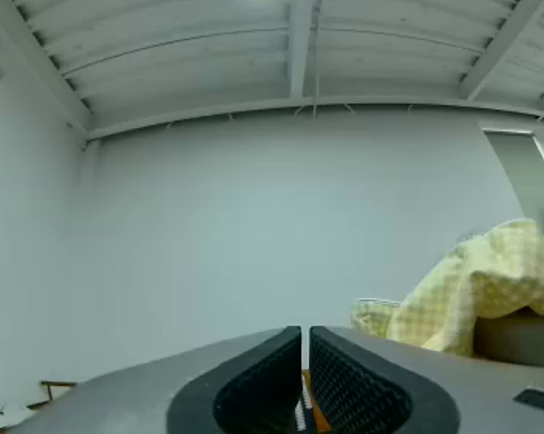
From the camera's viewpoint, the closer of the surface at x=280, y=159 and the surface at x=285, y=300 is the surface at x=285, y=300.
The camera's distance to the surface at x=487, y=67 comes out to 1.39 m.
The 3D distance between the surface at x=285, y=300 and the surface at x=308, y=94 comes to 1.55 m.
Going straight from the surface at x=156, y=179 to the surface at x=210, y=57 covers 0.98 m.
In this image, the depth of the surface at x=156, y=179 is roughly 1.69 m.
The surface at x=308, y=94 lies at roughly 1.73 m from the camera.
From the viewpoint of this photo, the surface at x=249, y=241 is 1.54 m away.
